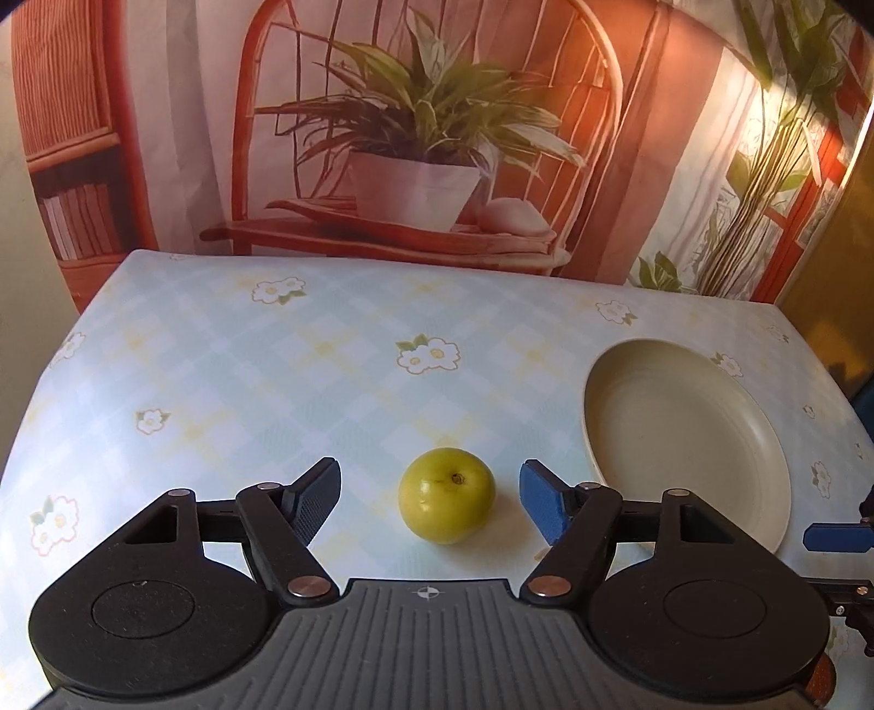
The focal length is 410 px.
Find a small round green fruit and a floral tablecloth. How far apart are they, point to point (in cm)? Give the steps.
Small round green fruit: pixel (447, 495), depth ≈ 17.5 cm
Floral tablecloth: pixel (246, 372), depth ≈ 25.6 cm
Difference in the image plane ≈ 14.0 cm
Depth difference = 25.6 - 17.5 = 8.1 cm
Straight-line distance = sqrt(difference in the image plane^2 + depth difference^2) = sqrt(14.0^2 + 8.1^2) = 16.2 cm
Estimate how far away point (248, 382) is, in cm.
25.1
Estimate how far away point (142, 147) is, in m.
0.320
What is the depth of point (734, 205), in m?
0.433
